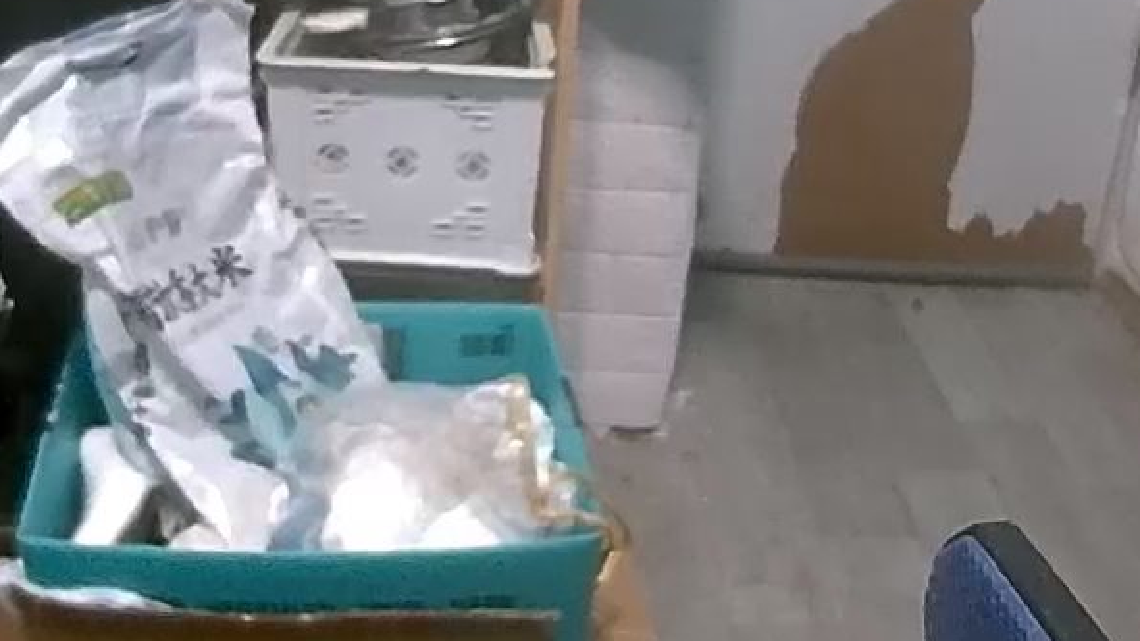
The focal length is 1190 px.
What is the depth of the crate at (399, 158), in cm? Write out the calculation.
Actual size ≈ 16.2 cm
Edges: (395, 264), (406, 62)
Size in pixels = √((406 - 395)² + (264 - 62)²) = 202 px
Distance from the camera = focal length × actual size / size in pixels = 1190 × 16.2 / 202 = 95.4 cm
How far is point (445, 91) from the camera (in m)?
0.882
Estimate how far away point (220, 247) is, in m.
0.806
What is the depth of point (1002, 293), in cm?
177.4
